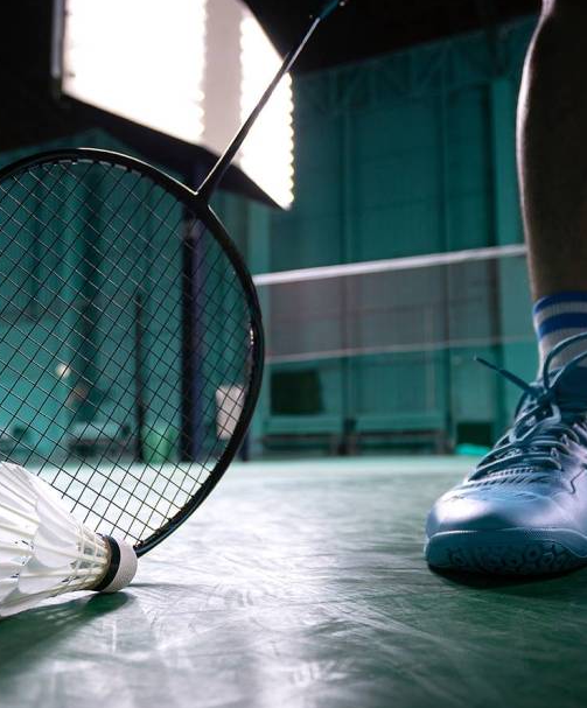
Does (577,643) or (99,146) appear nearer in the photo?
(577,643)

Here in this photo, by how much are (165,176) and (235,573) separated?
0.30 meters

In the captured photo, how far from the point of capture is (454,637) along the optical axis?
0.36m

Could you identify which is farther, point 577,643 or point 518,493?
point 518,493

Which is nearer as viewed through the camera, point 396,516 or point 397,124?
point 396,516

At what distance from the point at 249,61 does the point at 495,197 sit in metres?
2.95

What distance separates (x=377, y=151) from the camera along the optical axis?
6882 millimetres

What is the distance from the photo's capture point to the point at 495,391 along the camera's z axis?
6.12 metres

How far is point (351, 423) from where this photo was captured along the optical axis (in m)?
6.01

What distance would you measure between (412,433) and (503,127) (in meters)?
2.59

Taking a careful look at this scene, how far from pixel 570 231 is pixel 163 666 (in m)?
0.56

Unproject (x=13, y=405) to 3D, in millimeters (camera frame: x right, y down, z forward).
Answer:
(-2095, 385, 5685)

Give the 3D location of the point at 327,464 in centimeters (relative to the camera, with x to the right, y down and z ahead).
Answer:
(15, 50, 341)

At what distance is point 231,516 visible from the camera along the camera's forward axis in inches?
40.1

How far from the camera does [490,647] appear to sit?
1.12 feet

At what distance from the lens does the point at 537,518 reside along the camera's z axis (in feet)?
1.62

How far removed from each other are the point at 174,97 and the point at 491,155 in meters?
3.55

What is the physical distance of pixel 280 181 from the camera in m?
4.30

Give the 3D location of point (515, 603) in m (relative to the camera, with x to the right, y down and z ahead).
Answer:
(0.13, 0.14, 0.43)

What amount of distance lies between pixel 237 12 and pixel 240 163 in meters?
0.84

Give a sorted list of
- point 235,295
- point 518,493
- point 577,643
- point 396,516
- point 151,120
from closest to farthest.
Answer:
point 577,643 → point 518,493 → point 396,516 → point 151,120 → point 235,295

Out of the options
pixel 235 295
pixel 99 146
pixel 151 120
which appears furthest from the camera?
pixel 99 146

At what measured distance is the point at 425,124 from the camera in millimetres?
6662
